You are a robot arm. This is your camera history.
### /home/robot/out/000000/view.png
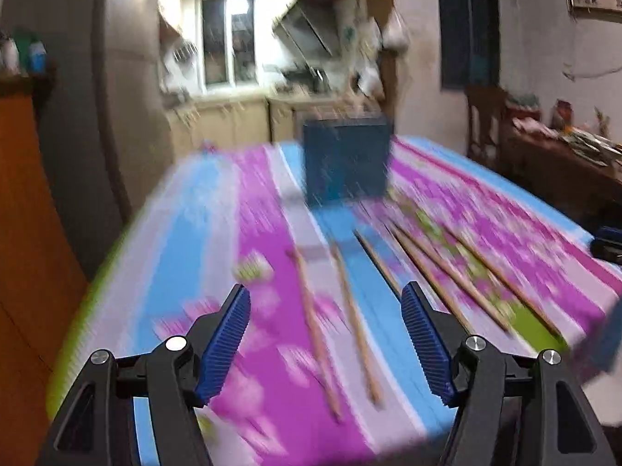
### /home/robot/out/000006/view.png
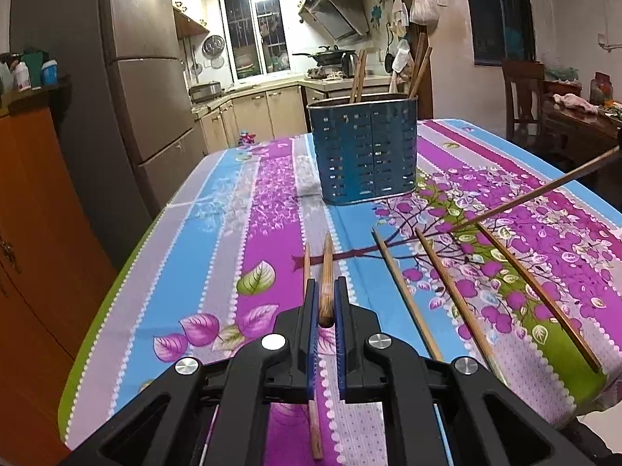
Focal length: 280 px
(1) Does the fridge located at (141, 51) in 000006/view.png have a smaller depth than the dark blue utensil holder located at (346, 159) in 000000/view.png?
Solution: No.
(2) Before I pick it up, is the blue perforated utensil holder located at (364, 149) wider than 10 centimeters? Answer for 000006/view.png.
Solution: Yes.
